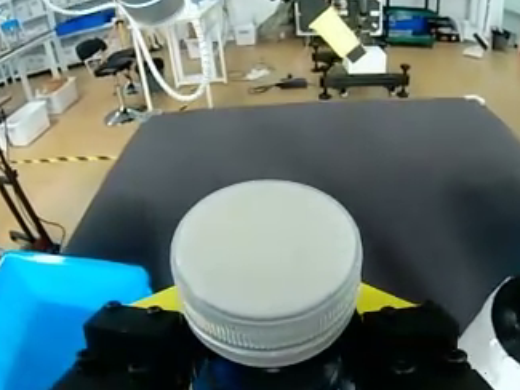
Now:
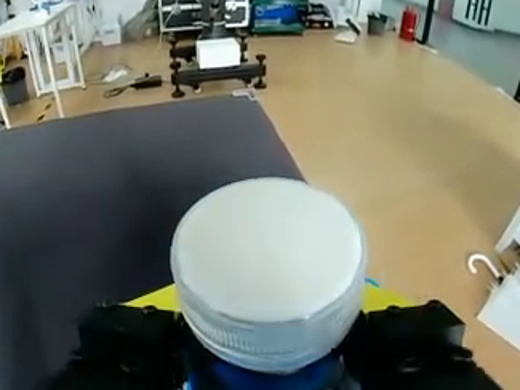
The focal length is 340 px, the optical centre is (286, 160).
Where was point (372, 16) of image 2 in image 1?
[495, 32]
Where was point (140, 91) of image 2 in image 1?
[285, 91]
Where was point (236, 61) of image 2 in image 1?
[381, 69]
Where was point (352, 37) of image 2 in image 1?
[480, 52]
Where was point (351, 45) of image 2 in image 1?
[477, 60]
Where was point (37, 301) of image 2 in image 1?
[397, 250]
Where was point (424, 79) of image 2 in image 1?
out of view
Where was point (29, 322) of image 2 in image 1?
[396, 268]
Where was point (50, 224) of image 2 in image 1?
[375, 189]
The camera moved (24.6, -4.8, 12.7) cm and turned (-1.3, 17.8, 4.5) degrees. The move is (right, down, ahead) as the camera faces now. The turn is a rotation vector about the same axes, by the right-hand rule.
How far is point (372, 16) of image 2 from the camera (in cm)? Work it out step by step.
In image 1: (495, 32)
Lens distortion: too large to triangulate
Depth ≈ 390.2 cm
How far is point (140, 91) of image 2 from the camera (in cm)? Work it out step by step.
In image 1: (285, 91)
Lens distortion: too large to triangulate
Depth ≈ 232.2 cm
